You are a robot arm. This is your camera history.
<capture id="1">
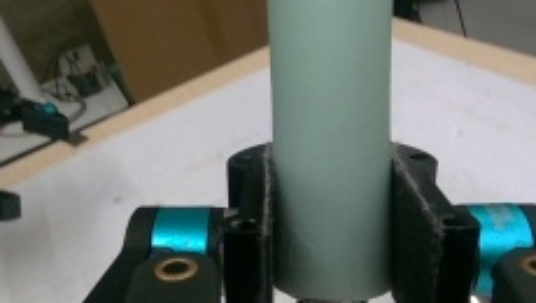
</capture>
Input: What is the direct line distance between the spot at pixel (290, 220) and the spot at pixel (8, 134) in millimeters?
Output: 2304mm
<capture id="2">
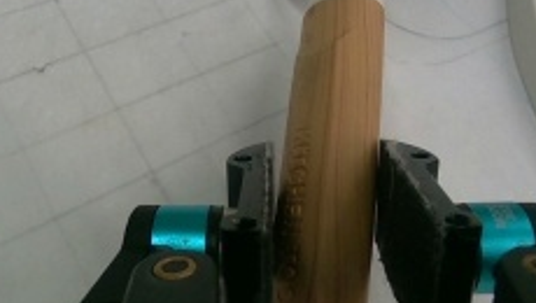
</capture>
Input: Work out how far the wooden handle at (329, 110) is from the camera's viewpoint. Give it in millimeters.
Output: 89mm
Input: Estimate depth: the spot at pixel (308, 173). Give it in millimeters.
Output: 85mm
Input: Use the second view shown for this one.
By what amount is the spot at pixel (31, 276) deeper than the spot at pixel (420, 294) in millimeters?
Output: 31mm
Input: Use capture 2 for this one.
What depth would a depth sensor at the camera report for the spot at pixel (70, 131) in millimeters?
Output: 121mm
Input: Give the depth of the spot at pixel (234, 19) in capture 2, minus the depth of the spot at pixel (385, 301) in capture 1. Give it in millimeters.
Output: -152mm
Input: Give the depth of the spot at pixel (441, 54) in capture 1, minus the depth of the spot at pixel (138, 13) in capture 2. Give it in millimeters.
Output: 395mm
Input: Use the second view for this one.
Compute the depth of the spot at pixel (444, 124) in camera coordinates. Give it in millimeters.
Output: 138mm
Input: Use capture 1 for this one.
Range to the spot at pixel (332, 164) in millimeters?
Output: 93mm
